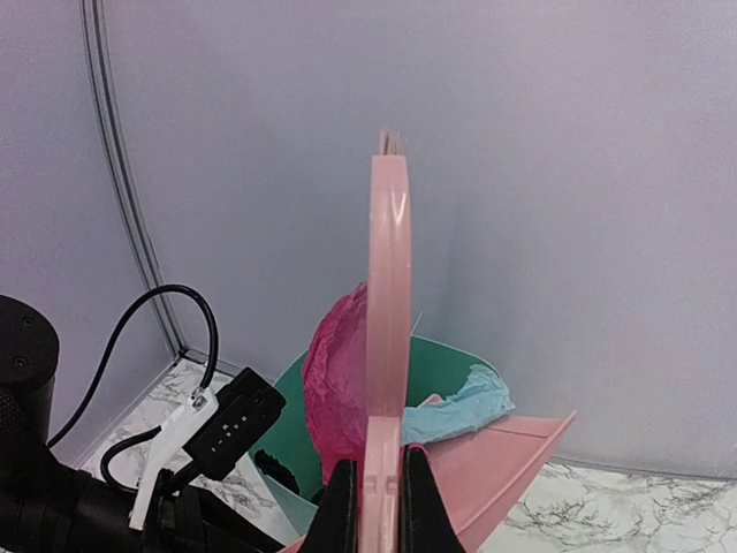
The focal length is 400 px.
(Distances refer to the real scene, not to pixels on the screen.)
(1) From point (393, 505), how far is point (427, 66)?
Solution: 39.1 centimeters
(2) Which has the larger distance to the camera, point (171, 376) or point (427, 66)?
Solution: Point (171, 376)
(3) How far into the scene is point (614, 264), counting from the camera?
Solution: 37.5 centimeters
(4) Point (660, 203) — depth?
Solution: 32.3 centimeters
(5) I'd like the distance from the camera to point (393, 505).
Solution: 7.4 centimeters
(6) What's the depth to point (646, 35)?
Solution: 25.2 centimeters
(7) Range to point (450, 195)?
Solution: 42.2 centimeters
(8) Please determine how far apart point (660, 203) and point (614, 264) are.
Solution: 8.6 centimeters
